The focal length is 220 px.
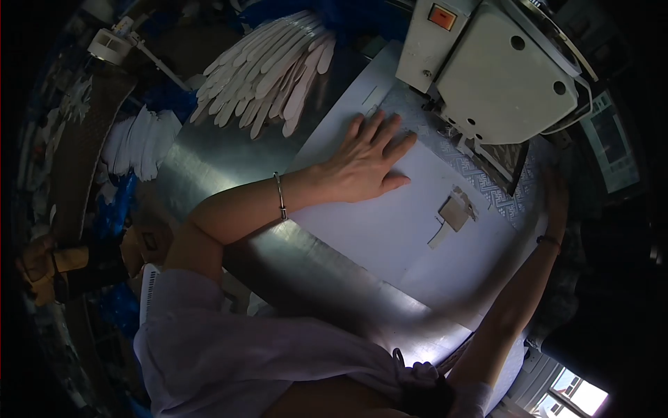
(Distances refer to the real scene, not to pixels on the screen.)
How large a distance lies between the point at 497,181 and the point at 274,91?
41.7 centimetres

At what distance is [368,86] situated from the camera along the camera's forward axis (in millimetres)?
329

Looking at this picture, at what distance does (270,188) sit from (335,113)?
0.524 ft

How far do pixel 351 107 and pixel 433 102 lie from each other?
0.448ft

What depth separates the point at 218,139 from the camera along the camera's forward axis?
1.109 feet

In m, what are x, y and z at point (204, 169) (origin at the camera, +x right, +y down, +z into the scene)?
(-0.248, -0.070, 0.334)

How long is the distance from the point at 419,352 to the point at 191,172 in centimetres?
54.4

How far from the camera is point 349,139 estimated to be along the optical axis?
29.6cm

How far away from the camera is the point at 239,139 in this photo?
33.6 cm

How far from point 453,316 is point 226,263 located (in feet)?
1.35

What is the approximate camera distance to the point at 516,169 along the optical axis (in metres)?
0.29

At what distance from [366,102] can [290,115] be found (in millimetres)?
129

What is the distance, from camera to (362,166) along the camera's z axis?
0.892ft

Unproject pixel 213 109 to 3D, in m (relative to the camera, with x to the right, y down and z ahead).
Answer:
(-0.245, -0.191, 0.331)

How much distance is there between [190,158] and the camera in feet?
1.10

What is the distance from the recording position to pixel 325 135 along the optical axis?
1.070 ft

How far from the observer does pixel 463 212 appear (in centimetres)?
31.6

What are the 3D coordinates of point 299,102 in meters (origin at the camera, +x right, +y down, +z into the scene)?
(-0.068, -0.178, 0.325)
